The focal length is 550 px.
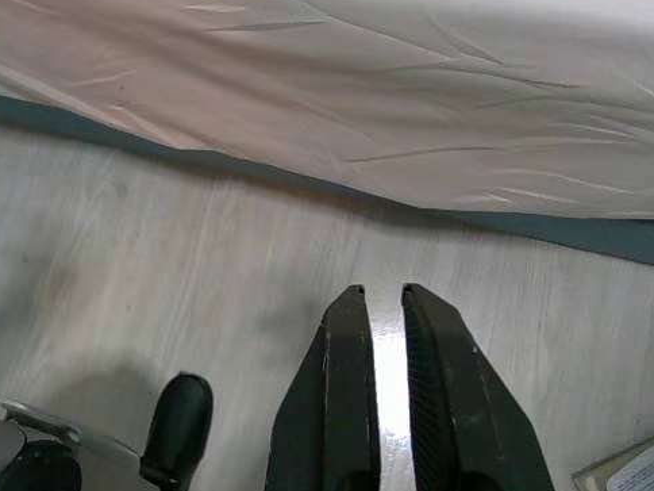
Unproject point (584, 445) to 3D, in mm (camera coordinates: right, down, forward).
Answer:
(308, 240, 664)

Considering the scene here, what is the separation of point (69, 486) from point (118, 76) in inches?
11.79

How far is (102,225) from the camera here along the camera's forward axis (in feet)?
2.443

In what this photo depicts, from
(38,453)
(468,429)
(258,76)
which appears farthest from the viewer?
(258,76)

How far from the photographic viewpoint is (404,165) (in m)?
0.459

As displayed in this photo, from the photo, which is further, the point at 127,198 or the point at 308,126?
the point at 127,198

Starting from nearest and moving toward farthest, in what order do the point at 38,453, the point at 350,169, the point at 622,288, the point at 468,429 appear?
the point at 468,429 → the point at 38,453 → the point at 350,169 → the point at 622,288

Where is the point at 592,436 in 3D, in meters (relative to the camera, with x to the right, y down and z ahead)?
(0.320, 0.230, 0.668)

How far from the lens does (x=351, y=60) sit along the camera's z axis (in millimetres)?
361

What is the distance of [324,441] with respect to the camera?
0.069m

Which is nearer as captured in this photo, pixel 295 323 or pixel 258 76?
pixel 258 76

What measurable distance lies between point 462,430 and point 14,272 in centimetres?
79.9

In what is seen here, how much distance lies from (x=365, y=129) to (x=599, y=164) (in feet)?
0.567

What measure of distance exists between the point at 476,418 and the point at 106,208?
75.1cm

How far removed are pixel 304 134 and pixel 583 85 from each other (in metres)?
0.215

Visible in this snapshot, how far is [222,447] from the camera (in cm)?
67.9

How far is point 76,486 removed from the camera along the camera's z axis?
0.361 metres

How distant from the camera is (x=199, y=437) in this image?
0.669 meters

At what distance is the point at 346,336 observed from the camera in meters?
0.086

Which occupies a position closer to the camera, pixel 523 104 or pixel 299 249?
pixel 523 104

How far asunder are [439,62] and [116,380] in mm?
570

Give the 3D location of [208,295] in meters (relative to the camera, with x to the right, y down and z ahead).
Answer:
(-0.153, 0.065, 0.719)

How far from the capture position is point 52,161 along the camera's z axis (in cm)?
76.5
